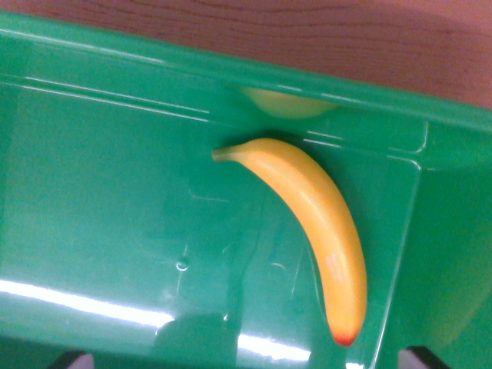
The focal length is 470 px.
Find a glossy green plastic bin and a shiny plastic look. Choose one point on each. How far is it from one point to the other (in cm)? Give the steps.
Glossy green plastic bin: pixel (100, 231), depth ≈ 36.7 cm
Shiny plastic look: pixel (311, 223), depth ≈ 34.0 cm
Offset across the image ≈ 16.1 cm
Depth offset = 36.7 − 34.0 = 2.7 cm
Distance = √(offset across the image² + depth offset²) = √(16.1² + 2.7²) = 16.3 cm
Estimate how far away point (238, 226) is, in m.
0.37
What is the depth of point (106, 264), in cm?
37.1
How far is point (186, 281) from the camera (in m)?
0.38
